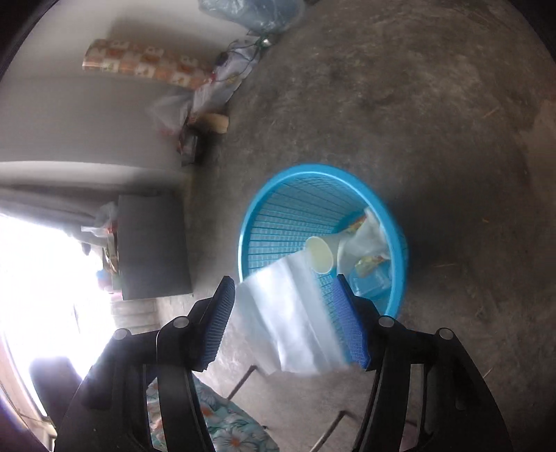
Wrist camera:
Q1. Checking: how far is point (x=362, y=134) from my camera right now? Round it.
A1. That's 41 cm.

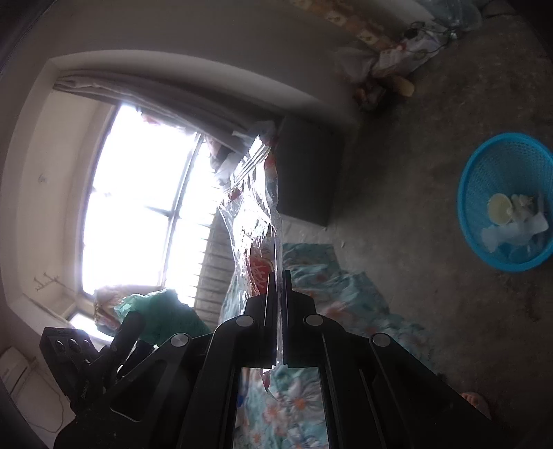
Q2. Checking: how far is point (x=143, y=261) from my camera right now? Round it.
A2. That's 226 cm.

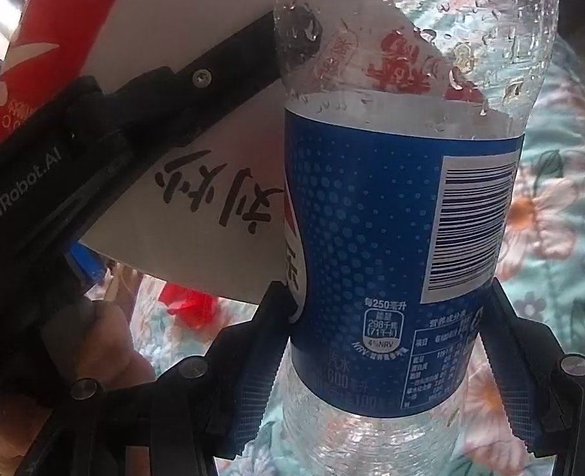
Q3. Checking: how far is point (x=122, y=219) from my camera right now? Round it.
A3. That's 12 cm.

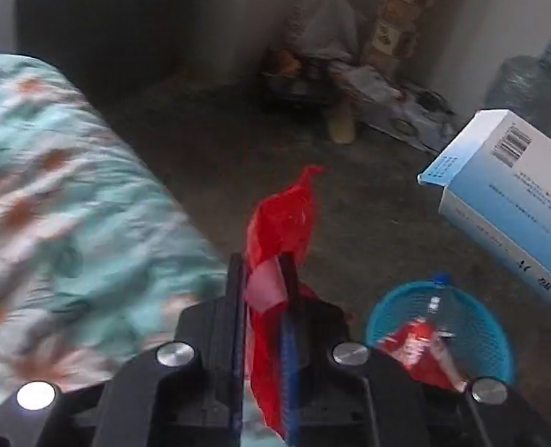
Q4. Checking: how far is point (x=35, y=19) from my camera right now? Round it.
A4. That's 78 cm.

